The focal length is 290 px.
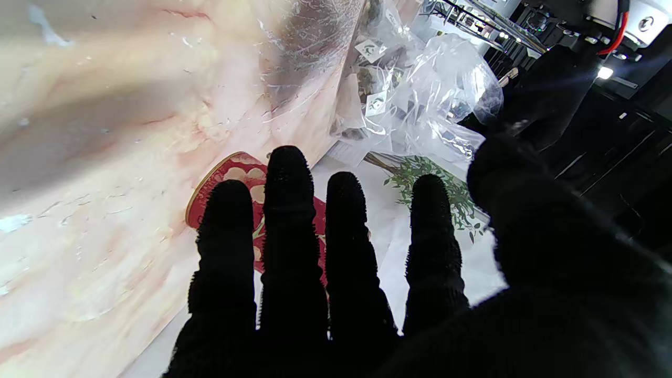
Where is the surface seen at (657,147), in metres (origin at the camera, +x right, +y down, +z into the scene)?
(2.399, -0.286, 2.131)

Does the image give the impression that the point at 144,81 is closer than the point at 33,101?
No

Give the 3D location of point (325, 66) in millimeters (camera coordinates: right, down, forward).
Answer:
(-24, -183, 443)

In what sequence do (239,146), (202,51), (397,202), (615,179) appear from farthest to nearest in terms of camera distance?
(615,179)
(397,202)
(239,146)
(202,51)

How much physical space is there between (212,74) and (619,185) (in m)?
3.278

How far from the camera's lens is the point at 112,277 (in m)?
0.232

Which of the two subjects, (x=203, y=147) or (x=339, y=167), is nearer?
(x=203, y=147)

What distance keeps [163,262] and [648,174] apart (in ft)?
10.439

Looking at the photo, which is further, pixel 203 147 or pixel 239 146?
pixel 239 146

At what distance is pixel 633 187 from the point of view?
2.279 metres

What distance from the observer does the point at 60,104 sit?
0.126 m

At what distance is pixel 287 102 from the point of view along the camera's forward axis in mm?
380

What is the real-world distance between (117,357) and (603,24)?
23.28 inches

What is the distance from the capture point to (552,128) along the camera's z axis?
0.915 feet

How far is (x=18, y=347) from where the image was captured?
18.0 cm

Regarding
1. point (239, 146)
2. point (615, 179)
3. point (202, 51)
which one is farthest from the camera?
point (615, 179)

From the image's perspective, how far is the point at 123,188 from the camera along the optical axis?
19.0 cm

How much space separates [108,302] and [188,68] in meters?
0.215

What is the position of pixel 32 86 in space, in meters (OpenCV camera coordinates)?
(-0.125, -0.040, 0.114)

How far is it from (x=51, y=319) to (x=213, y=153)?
0.166 m

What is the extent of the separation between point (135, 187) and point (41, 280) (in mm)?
73

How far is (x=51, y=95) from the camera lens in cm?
12.1

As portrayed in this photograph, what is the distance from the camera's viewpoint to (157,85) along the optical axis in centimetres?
17.0
